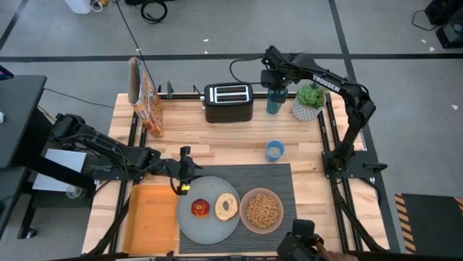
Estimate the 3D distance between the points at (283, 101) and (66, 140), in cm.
75.5
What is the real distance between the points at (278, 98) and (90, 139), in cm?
67.1
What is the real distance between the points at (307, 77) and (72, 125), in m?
0.761
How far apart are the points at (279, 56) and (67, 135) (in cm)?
72.9
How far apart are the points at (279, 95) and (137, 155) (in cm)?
56.9
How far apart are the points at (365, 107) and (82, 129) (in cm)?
86.1
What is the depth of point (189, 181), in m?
0.856
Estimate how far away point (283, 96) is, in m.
0.915
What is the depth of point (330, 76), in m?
0.709
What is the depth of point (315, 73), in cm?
71.9
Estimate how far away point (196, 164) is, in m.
0.902
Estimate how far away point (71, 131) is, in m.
0.722
